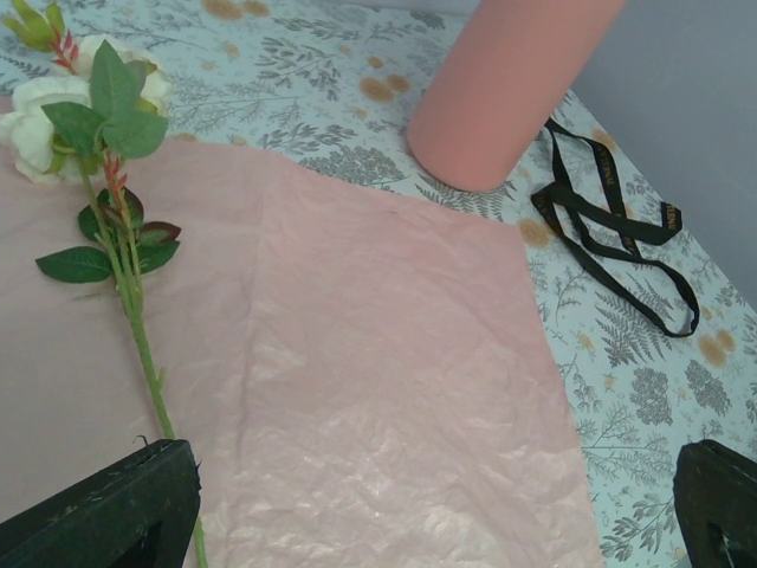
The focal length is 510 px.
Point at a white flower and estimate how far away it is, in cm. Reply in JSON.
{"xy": [23, 127], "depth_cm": 32.5}
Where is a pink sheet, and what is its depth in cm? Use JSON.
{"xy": [364, 393], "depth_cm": 36.9}
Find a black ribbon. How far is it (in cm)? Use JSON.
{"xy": [636, 231], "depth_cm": 64.4}
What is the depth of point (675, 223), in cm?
69.0
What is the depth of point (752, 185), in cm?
70.7
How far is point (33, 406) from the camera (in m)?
0.278
